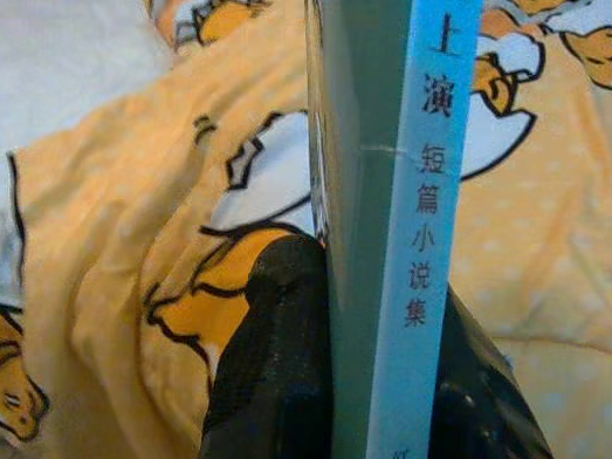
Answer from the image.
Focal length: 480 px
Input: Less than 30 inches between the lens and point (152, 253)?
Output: Yes.
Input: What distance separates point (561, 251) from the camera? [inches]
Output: From the viewpoint of this photo, point (561, 251) is 11.8 inches away.
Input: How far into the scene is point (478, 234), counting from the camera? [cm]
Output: Looking through the camera, point (478, 234) is about 31.8 centimeters away.
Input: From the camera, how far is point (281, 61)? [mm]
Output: From the viewpoint of this photo, point (281, 61) is 412 millimeters away.
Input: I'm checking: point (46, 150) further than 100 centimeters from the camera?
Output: No.
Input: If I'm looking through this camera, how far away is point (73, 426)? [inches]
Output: Measured from the camera, point (73, 426) is 14.7 inches away.
